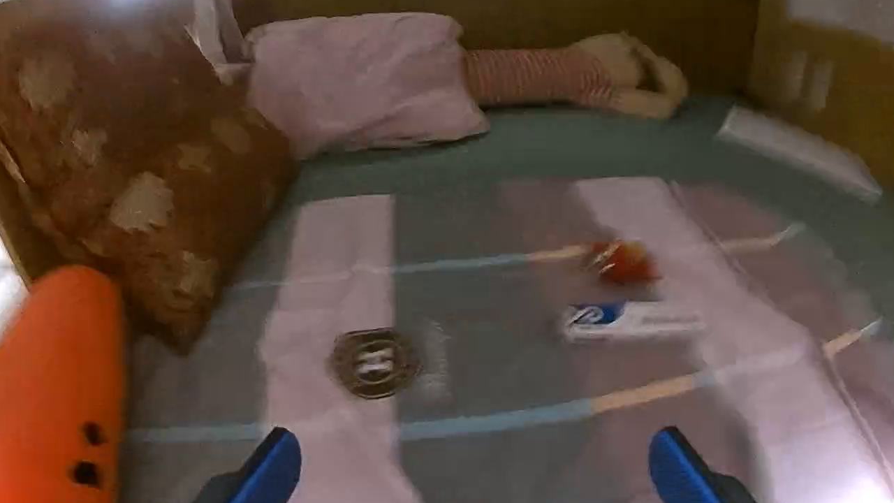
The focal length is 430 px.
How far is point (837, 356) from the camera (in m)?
0.341
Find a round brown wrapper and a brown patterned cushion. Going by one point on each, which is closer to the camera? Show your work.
Round brown wrapper: at (376, 358), depth ≈ 36.5 cm
Brown patterned cushion: at (121, 163), depth ≈ 31.9 cm
Depths: 31.9 < 36.5
Answer: brown patterned cushion
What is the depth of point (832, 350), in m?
0.348
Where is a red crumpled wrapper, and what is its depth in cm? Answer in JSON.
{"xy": [624, 264], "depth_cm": 42.0}
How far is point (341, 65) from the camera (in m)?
0.737
